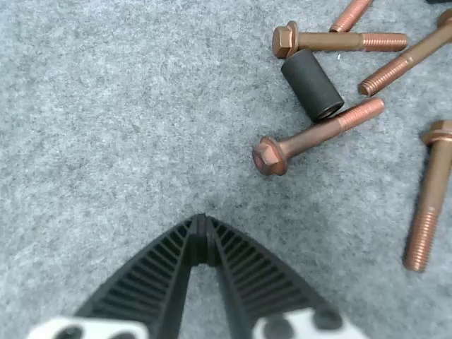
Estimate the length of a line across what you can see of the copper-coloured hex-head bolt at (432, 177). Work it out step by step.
True size ≈ 7.4 cm
Opposite edges: (419, 271), (441, 121)
Size in the image = √((441 - 419)² + (271 - 121)²) = 152 px
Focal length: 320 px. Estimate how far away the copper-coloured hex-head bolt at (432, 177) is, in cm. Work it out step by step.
Depth = focal length · true size / size in the image = 320 · 7.4 / 152 = 15.6 cm
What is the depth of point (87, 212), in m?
0.154
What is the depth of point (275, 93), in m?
0.174
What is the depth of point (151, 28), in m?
0.184
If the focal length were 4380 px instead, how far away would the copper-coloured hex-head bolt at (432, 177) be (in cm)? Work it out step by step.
Depth = focal length · true size / size in the image = 4380 · 7.4 / 152 = 213.2 cm
